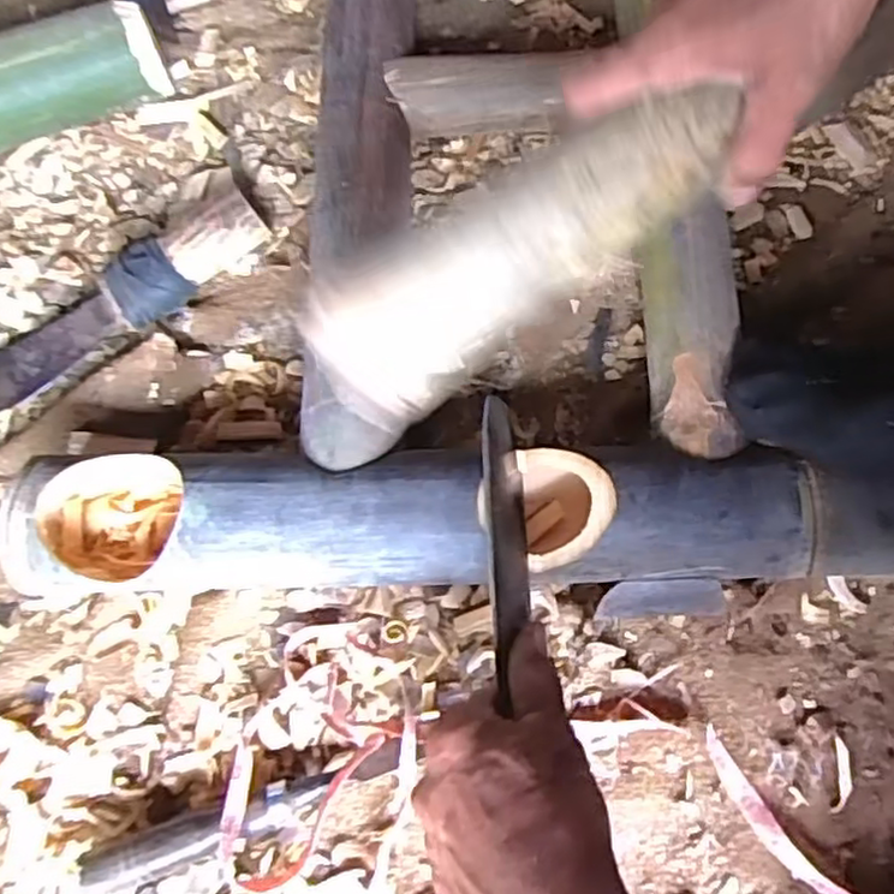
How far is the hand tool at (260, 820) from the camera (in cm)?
43.9
